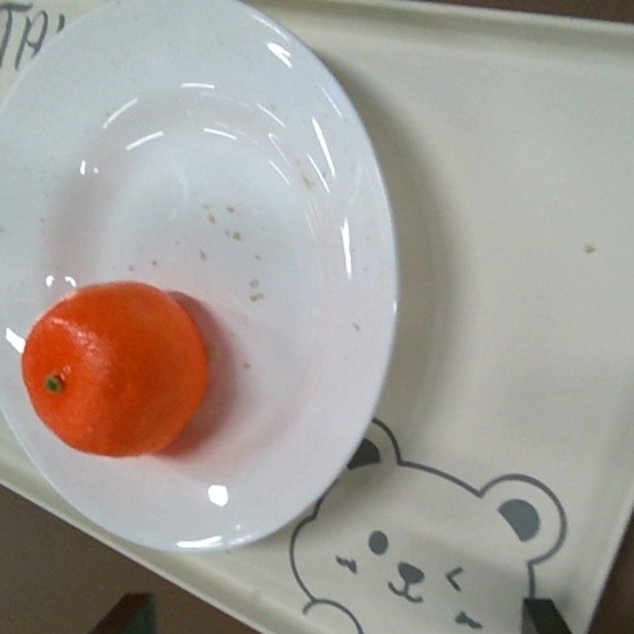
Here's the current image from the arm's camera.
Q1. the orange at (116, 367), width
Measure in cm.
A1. 7.3 cm

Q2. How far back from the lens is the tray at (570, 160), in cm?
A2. 21.5 cm

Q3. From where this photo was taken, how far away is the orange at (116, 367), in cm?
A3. 23.7 cm

